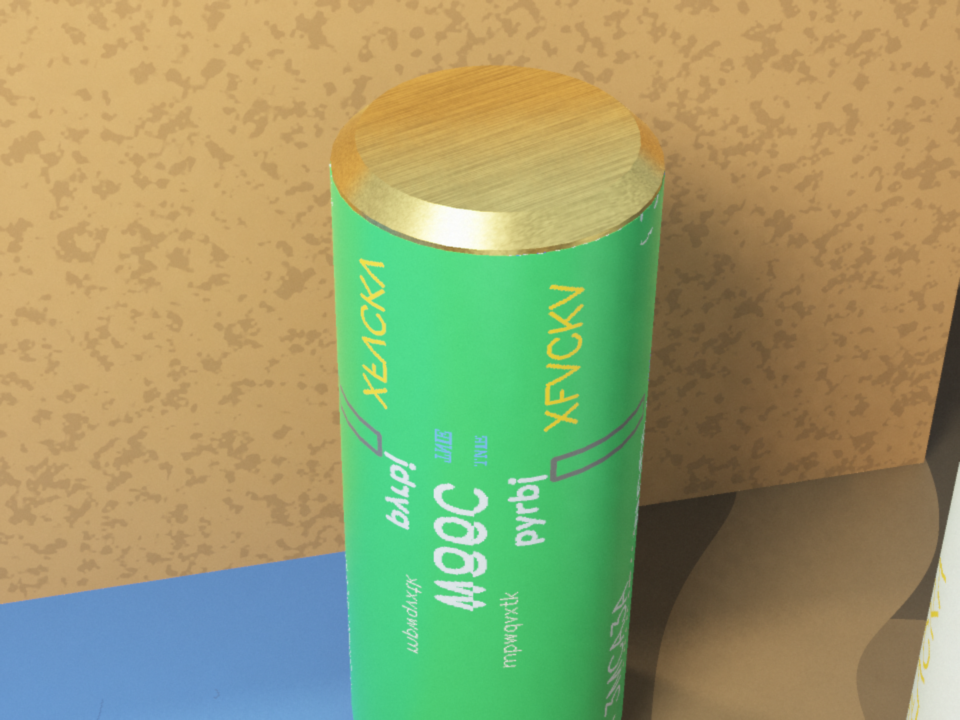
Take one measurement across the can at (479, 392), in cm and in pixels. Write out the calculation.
Actual span ~ 5.1 cm
Endpoints: (339, 392), (647, 392)
Apparent span = 647 - 339 = 308 px
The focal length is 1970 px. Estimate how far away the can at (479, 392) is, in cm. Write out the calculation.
Depth = focal length * actual span / apparent span = 1970 * 5.1 / 308 = 32.6 cm
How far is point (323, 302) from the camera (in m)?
0.389
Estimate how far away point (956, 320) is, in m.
0.501
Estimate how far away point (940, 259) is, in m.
0.420
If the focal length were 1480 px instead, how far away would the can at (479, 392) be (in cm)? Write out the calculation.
Depth = focal length * actual span / apparent span = 1480 * 5.1 / 308 = 24.5 cm
